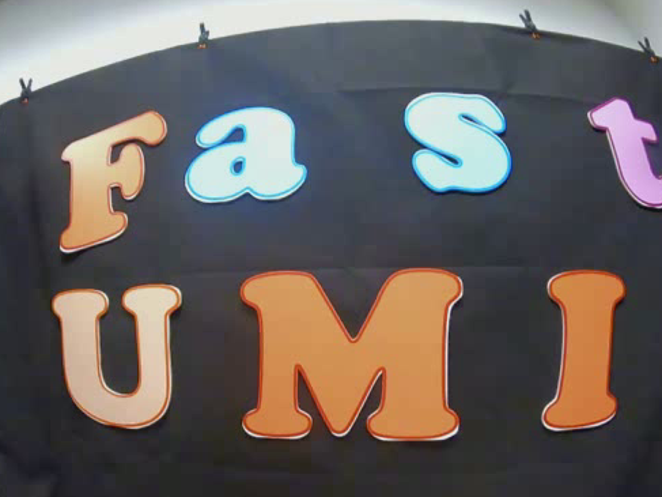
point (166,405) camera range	692 millimeters
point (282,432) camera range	657 millimeters
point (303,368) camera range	677 millimeters
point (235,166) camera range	806 millimeters
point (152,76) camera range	893 millimeters
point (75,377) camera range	727 millimeters
